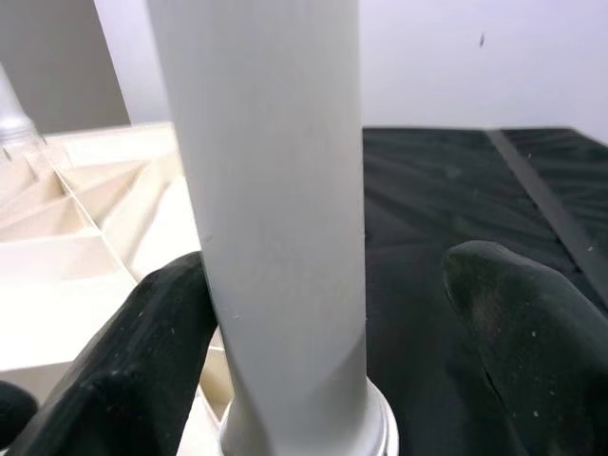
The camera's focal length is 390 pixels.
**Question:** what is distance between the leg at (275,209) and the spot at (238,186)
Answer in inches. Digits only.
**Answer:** 0.3

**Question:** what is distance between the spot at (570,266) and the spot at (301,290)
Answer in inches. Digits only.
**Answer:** 10.6

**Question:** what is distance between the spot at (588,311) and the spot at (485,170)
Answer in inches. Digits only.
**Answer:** 14.5

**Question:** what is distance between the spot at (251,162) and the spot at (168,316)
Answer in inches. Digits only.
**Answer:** 1.2

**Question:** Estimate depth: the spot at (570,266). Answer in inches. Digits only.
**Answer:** 10.5

